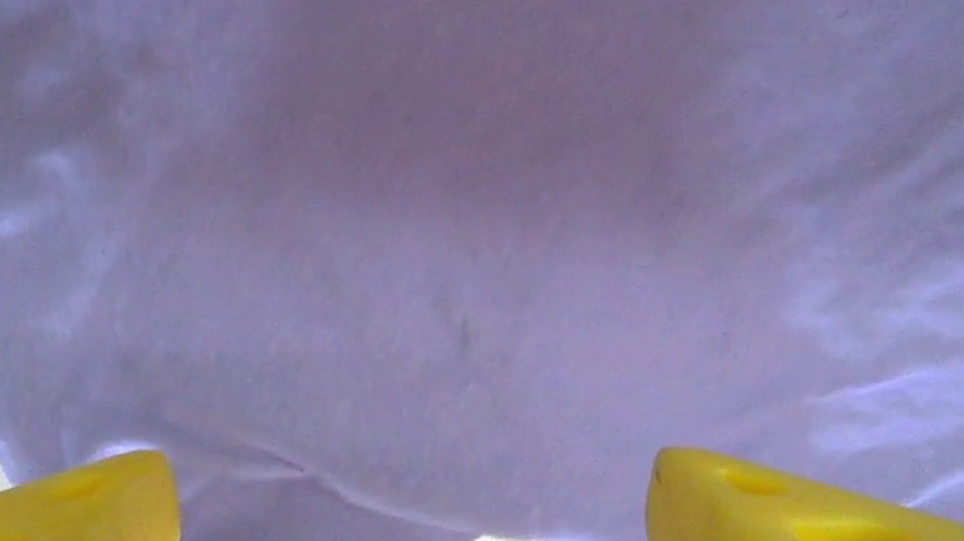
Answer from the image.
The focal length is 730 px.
The forward distance from the fingertips along the approach axis to the cloth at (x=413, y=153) is 0.132m.
